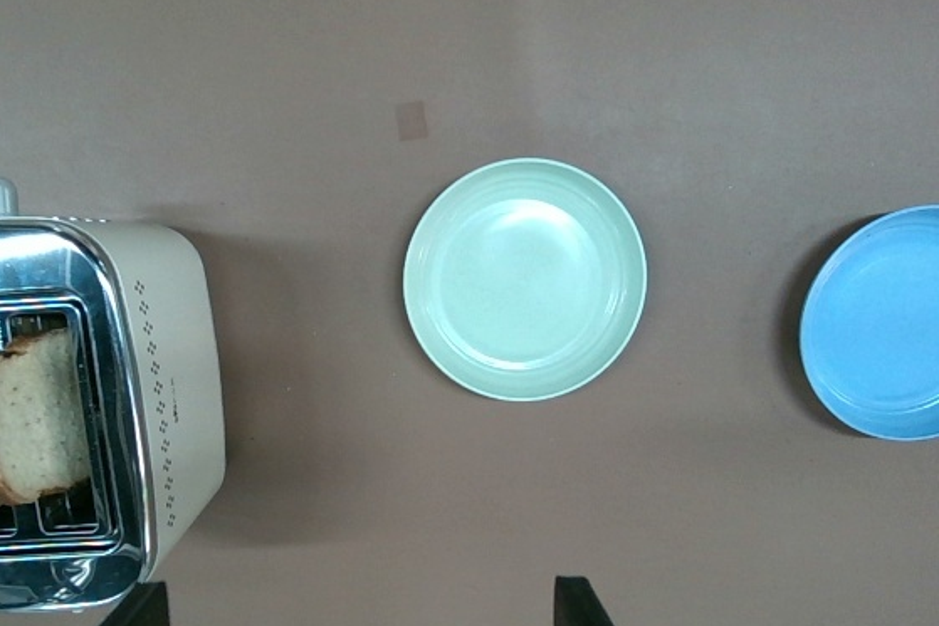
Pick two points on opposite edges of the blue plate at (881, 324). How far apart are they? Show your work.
Real span ≈ 18.0 cm
Edge pixels: (868, 224), (868, 435)
Apparent span = 435 - 224 = 211 px
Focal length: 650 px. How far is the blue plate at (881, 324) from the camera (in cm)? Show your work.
Depth = focal length * real span / apparent span = 650 * 18.0 / 211 = 55.5 cm
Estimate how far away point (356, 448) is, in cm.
58.1
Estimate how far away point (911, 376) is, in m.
0.558
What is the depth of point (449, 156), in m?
0.538
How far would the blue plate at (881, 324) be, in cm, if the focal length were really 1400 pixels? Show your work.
Depth = focal length * real span / apparent span = 1400 * 18.0 / 211 = 119.4 cm
